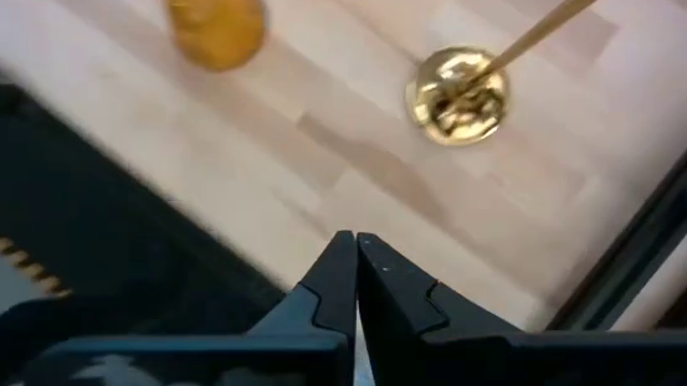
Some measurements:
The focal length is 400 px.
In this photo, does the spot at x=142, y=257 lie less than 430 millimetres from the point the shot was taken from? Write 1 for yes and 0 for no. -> 1
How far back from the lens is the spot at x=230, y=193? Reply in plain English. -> 289 millimetres or so.
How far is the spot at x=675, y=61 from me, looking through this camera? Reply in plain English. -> Depth: 269 millimetres.
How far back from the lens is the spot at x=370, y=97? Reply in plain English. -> 281 millimetres, roughly.
